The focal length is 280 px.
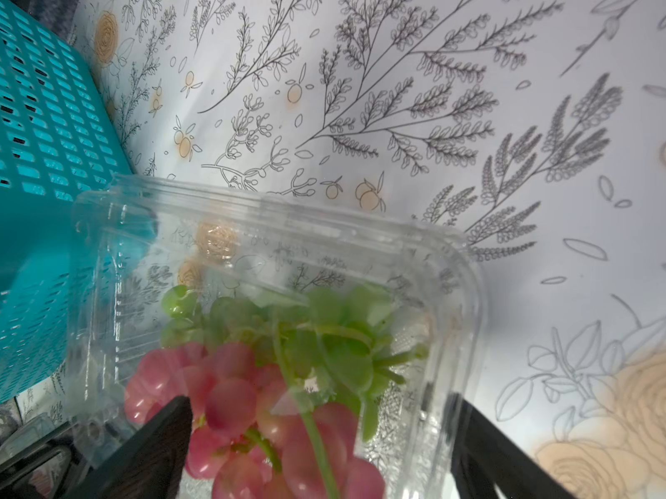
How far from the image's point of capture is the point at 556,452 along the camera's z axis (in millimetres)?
110

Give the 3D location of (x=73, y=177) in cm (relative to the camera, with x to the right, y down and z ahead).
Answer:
(-16.1, -4.1, 16.2)

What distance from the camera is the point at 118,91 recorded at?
22.3 centimetres

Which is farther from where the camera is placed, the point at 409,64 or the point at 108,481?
the point at 409,64

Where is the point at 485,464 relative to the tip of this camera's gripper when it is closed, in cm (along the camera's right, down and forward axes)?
(4.8, 0.4, -1.5)

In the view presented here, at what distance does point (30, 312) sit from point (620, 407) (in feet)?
0.986

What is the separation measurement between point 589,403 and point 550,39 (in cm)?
12.1

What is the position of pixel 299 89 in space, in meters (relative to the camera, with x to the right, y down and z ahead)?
(-0.018, -0.080, 0.149)

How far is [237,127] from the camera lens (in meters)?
0.168

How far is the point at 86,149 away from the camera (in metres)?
0.182

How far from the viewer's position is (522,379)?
0.371ft

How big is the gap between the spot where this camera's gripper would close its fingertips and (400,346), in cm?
4.4

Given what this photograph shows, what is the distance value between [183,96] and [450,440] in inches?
9.35

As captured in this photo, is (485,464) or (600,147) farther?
(600,147)

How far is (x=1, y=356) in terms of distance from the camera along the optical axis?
0.596 feet

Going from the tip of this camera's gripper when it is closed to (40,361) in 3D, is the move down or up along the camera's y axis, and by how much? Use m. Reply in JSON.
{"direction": "down", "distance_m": 0.045}

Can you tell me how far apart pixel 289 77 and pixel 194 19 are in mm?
92

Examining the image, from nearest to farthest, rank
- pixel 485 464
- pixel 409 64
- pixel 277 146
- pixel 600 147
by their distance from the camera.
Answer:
pixel 485 464, pixel 600 147, pixel 409 64, pixel 277 146

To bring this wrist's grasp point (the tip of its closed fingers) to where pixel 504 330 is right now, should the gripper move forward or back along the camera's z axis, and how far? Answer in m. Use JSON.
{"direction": "forward", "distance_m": 0.020}

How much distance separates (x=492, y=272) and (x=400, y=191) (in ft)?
0.159

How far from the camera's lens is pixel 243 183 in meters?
0.169

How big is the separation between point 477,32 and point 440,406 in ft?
0.453

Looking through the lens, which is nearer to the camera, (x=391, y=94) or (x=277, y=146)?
(x=391, y=94)

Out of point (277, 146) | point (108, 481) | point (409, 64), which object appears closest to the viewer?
point (108, 481)

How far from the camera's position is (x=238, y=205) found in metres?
0.171

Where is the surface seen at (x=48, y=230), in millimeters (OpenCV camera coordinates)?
(-152, -9, 139)

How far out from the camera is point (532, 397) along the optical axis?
11.2cm
